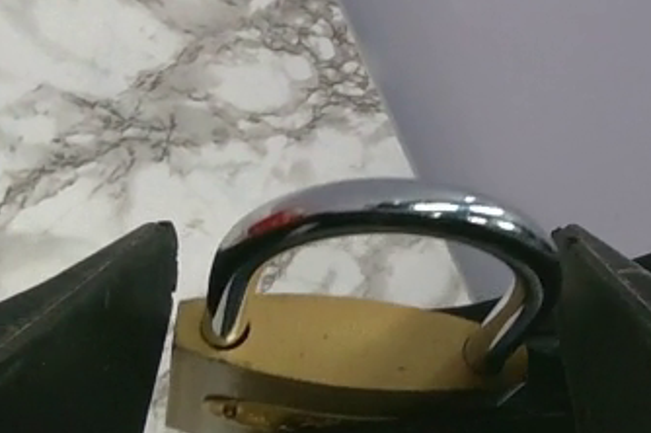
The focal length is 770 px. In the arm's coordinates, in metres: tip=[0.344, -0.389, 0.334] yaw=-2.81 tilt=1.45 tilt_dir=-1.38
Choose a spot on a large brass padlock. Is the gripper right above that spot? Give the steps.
Large brass padlock: pixel (264, 365)
Where the gripper would land: (360, 242)
Error right in the picture ≈ -0.001 m
Error up in the picture ≈ -0.020 m
Picture right, in the arm's axes = (cos(yaw), sin(yaw)) = (cos(-2.81), sin(-2.81)) = (-0.946, -0.326)
Picture up, in the arm's axes = (-sin(yaw), cos(yaw)) = (0.326, -0.946)
Move = error right × picture right + error up × picture up = -0.001 × (-0.946, -0.326) + (-0.020) × (0.326, -0.946) = (-0.006, 0.019) m
Goal = tip + move = (0.344, -0.389) + (-0.006, 0.019) = (0.338, -0.370) m
Distance to move = √((-0.006)² + 0.019²) = 0.01992 m
Lined up (within 0.02 m)? 0.01992 < 0.02, so yes
